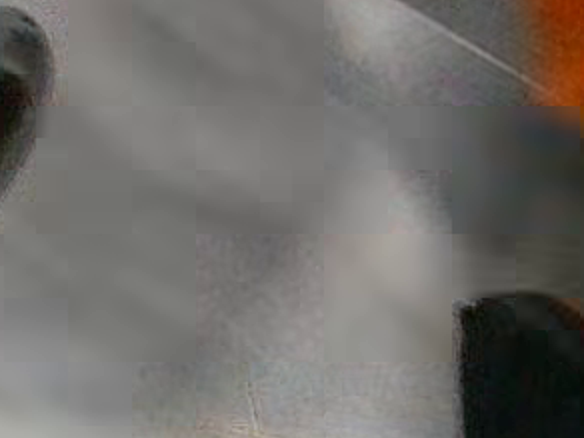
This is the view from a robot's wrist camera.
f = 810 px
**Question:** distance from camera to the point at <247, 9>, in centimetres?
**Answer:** 81.3 cm.

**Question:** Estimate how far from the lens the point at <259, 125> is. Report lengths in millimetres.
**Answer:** 816 mm.

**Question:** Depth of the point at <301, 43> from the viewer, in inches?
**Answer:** 32.8 in.

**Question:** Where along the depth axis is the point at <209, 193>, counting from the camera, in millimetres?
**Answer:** 792 mm.

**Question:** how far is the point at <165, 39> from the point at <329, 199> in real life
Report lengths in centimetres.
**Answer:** 22.7 cm.

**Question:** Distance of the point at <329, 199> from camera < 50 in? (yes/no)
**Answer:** Yes.

